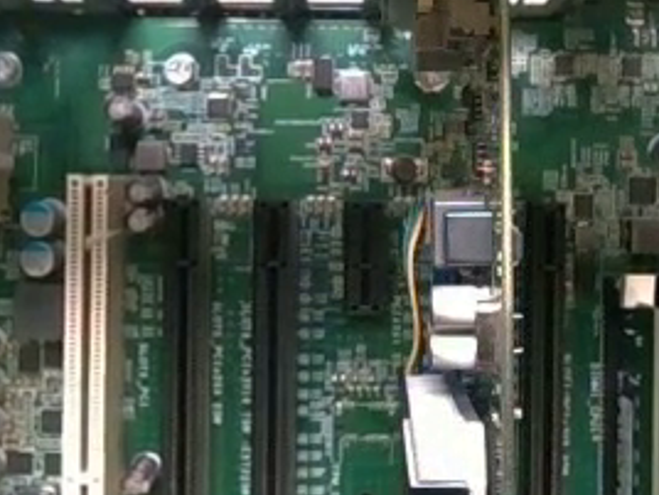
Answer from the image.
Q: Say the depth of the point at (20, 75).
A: around 22.9 cm
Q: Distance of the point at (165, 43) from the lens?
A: around 22.7 cm
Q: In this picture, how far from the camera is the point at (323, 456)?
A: around 22.8 cm
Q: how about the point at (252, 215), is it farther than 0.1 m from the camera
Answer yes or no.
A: yes
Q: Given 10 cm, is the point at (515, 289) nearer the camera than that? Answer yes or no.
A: no
